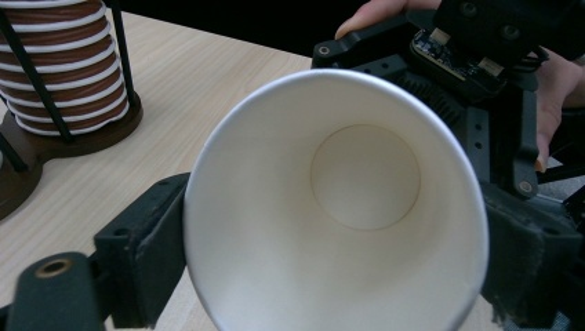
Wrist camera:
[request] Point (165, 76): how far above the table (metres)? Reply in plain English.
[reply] Its height is 0.000 metres.
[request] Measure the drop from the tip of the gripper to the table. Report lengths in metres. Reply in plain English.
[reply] The drop is 0.109 metres.
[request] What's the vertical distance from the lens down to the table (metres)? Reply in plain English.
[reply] The camera is at 0.192 metres.
